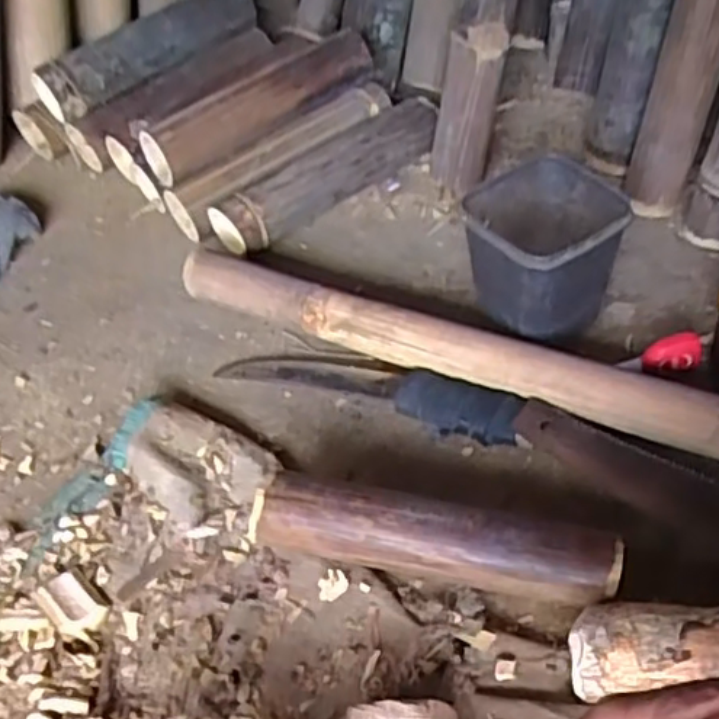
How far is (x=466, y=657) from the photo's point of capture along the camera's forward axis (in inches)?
21.95

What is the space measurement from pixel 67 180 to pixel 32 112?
0.247 ft

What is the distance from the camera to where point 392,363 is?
2.474ft

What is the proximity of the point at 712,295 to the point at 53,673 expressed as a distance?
0.644 metres

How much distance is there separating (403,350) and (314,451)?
0.380 ft

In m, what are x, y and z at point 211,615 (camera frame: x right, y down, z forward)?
(-0.106, 0.188, 0.609)

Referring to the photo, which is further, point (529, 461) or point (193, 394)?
point (193, 394)

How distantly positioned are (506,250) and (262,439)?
259mm

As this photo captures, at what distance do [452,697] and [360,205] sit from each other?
1.826 ft

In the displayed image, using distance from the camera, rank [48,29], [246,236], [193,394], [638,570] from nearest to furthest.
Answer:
[638,570], [193,394], [246,236], [48,29]

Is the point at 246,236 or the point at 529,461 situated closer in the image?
the point at 529,461

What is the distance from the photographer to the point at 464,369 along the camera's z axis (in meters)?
0.718

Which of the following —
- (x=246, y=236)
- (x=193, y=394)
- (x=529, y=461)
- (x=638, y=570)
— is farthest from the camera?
(x=246, y=236)

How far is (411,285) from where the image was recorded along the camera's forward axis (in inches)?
33.29

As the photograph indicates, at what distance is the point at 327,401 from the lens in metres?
0.752

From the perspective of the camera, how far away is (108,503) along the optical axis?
0.691m

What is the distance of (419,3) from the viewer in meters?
1.018

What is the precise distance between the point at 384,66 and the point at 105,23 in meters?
0.331

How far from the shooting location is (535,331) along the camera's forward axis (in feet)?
2.374

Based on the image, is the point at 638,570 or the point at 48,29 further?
the point at 48,29

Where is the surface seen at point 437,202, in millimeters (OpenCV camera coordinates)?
(87, -158, 916)

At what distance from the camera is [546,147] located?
0.983 meters

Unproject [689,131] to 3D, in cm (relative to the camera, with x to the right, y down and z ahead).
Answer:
(31.9, -21.4, 82.2)
